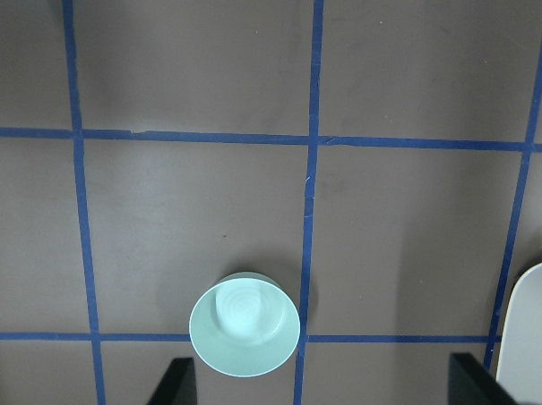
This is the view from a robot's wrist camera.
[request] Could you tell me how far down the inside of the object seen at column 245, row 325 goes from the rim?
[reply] 42 millimetres
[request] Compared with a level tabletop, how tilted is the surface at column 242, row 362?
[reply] 72°
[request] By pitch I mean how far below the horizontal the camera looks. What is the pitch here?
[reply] 76°
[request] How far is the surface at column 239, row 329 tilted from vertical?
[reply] 87°
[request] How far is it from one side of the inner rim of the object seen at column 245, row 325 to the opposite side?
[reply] 113 millimetres
